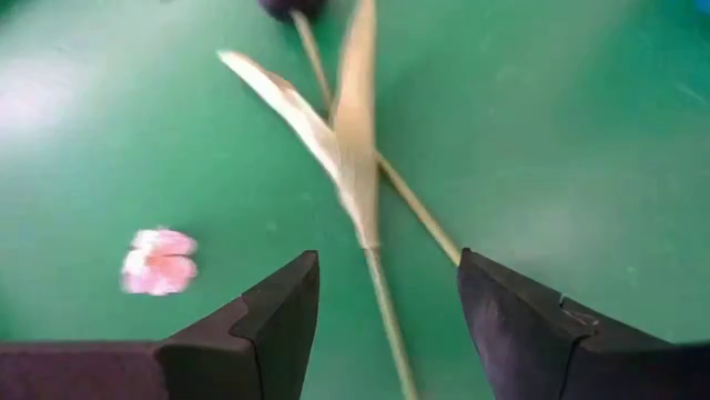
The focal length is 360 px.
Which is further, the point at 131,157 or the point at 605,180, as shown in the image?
the point at 131,157

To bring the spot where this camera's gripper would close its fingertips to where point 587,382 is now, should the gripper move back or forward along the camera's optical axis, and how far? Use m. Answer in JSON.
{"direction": "back", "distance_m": 0.055}

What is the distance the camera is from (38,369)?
3.5cm

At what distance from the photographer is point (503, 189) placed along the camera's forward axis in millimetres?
153

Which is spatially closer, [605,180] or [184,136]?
[605,180]

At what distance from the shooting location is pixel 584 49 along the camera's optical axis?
15.9 cm

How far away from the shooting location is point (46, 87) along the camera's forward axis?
0.181 m

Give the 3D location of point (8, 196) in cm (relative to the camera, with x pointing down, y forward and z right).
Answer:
(-0.4, 17.4, -17.1)

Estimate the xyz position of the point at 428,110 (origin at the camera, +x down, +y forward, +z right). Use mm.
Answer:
(-42, 161, 32)

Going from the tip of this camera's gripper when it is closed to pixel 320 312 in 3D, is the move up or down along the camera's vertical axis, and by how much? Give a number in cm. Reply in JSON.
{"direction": "down", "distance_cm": 2.7}

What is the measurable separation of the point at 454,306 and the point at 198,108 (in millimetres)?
148

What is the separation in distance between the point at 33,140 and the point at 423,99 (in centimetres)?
19.2

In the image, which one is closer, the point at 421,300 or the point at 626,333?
the point at 626,333

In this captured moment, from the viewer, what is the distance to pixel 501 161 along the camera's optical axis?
0.155 meters

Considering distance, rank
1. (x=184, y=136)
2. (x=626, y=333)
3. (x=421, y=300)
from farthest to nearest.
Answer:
(x=184, y=136) > (x=421, y=300) > (x=626, y=333)

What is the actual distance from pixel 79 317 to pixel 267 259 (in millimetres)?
91

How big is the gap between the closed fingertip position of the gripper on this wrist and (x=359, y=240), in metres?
0.046

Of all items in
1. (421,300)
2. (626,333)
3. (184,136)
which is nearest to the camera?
(626,333)

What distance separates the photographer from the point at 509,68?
0.161 m

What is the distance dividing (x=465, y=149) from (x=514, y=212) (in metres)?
0.034

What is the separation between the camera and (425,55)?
0.543 ft

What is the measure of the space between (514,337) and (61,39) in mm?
243

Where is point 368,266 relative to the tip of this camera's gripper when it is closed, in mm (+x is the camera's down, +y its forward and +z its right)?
(8, 43, -6)

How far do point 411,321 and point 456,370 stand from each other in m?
0.026

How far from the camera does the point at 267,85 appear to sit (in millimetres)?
155

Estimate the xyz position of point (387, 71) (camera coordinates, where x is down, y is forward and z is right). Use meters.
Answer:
(-0.061, 0.166, 0.014)

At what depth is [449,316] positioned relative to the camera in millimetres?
147
